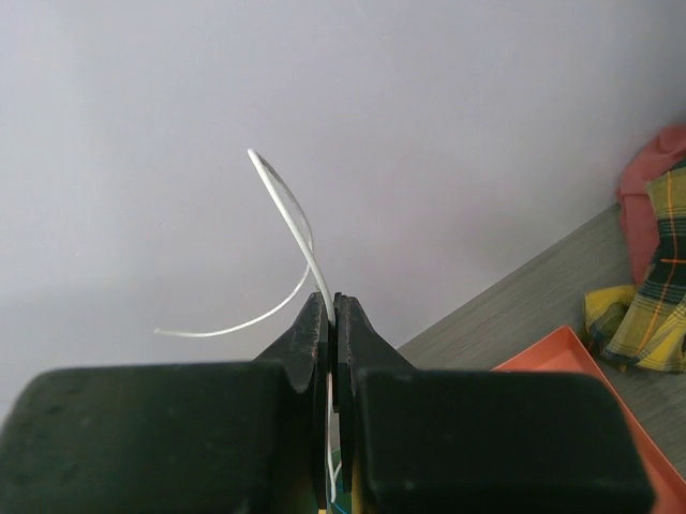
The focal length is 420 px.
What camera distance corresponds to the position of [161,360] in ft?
1.653

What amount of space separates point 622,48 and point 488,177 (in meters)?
0.158

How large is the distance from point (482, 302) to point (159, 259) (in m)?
0.425

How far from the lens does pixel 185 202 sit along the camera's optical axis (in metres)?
0.361

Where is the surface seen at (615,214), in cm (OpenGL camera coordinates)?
(34.9, 5.4, -53.6)

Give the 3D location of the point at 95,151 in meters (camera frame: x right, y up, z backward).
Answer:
(-0.185, 0.078, -0.309)

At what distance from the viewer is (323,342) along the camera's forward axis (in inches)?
3.84

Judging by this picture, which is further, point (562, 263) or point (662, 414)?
point (562, 263)

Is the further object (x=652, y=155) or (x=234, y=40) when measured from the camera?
(x=652, y=155)

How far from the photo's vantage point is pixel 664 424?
16.52 inches

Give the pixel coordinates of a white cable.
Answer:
[285,201]

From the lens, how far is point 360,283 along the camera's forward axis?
0.507m

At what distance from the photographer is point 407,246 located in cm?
48.5

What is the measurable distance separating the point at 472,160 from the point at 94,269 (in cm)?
37.5

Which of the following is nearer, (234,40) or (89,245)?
(234,40)

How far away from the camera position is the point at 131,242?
1.227 feet

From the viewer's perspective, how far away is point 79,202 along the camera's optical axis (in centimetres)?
33.4
